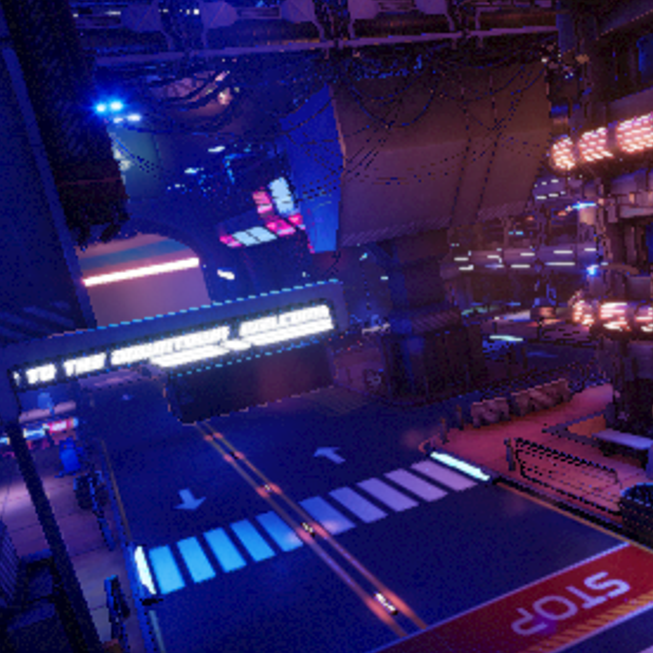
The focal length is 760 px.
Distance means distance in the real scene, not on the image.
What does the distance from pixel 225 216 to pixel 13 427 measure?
47.4 m

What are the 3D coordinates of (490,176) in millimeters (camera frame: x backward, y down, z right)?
(-35924, -6754, 7828)

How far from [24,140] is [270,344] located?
13.7 ft

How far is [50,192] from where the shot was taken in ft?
38.4

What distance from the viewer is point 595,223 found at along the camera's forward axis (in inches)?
867

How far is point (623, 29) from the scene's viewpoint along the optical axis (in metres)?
20.3

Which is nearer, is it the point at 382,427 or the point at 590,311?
the point at 590,311

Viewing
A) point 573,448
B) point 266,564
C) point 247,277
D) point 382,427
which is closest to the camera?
point 266,564

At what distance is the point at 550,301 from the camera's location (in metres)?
56.6

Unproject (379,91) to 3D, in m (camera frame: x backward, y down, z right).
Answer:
(-32.65, -9.14, 2.48)

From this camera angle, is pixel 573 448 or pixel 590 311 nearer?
pixel 590 311

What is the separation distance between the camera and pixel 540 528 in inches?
732

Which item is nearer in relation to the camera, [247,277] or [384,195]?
[384,195]

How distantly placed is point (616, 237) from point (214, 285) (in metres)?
47.3

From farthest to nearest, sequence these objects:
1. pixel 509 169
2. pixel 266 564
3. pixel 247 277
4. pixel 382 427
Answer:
pixel 247 277 → pixel 509 169 → pixel 382 427 → pixel 266 564

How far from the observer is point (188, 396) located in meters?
12.3

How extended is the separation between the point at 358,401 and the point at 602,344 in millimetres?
17659

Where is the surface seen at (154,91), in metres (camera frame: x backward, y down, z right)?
(-64.32, -16.81, -11.89)

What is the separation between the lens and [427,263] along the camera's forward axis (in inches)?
1482

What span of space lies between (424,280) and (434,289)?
679 millimetres

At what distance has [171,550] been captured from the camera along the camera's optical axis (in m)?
23.6

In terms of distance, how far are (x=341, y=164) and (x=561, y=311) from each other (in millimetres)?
27800

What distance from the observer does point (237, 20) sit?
2765cm
